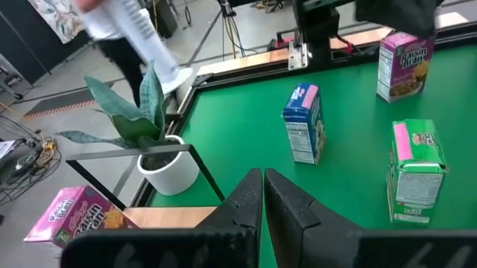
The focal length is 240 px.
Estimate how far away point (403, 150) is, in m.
0.252
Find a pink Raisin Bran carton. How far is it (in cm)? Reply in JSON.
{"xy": [406, 50], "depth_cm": 40.8}
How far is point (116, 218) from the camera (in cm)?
33.9
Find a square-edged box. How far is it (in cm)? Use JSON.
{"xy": [302, 114], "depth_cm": 35.2}
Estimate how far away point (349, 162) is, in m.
0.407
